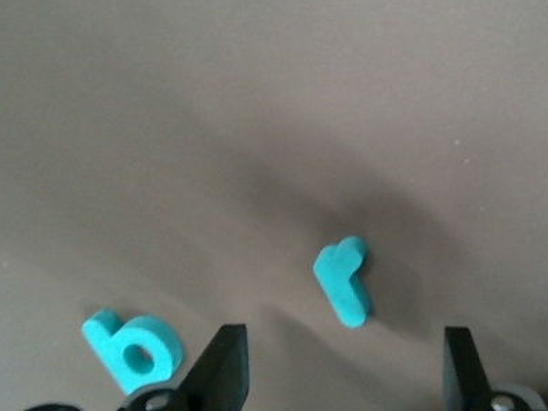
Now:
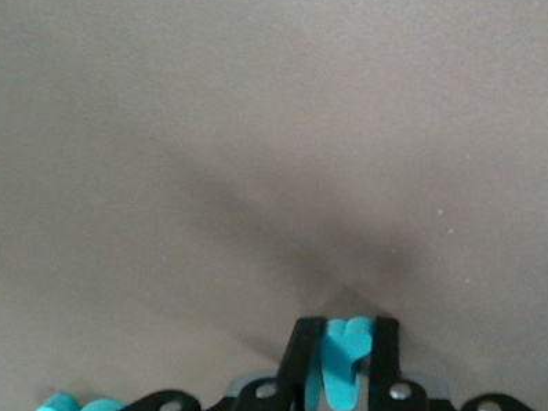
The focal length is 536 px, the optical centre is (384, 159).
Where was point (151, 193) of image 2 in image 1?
[183, 125]
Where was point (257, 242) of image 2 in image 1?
[282, 171]
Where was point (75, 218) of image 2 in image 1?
[114, 148]
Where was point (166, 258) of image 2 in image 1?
[198, 186]
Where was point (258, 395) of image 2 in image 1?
on the gripper
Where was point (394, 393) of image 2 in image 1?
on the gripper
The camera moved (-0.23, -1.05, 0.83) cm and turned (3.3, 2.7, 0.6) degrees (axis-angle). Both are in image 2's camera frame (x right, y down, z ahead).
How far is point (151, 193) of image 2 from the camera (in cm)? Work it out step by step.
In image 1: (183, 125)
Lens distortion: small
Corrected for the turn = (183, 125) rotated by (-3.3, -2.7, -0.6) degrees = (154, 158)
Parallax in y = 158 - 193 = -35 px
Pixels from centre = 158 - 159 = -1 px
Depth = (focal length * move down - pixels from centre * move ahead) / parallax = (536 * (-1.05) - (-1) * 0.83) / (-35) = (-562.8 - (-0.83)) / (-35) = -561.97 / (-35) = 16.1 cm
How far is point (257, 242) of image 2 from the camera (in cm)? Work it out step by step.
In image 1: (282, 171)
Lens distortion: small
Corrected for the turn = (282, 171) rotated by (-3.3, -2.7, -0.6) degrees = (256, 203)
Parallax in y = 203 - 242 = -39 px
Pixels from centre = 203 - 159 = 44 px
Depth = (focal length * move down - pixels from centre * move ahead) / parallax = (536 * (-1.05) - 44 * 0.83) / (-39) = (-562.8 - 36.52) / (-39) = -599.32 / (-39) = 15.4 cm
